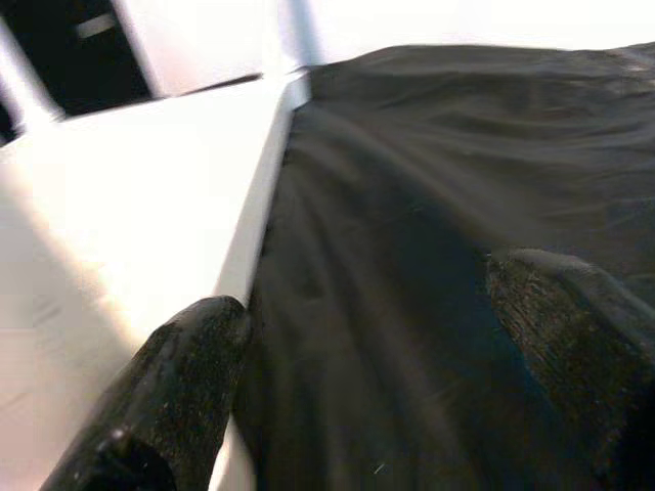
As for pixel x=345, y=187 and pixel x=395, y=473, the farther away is pixel x=345, y=187.
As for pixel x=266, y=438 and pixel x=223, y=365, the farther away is pixel x=266, y=438.
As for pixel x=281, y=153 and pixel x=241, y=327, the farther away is pixel x=281, y=153.
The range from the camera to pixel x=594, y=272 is 76 millimeters.
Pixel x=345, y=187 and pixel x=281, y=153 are 102 millimeters apart.
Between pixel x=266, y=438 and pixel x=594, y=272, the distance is 138 millimeters.
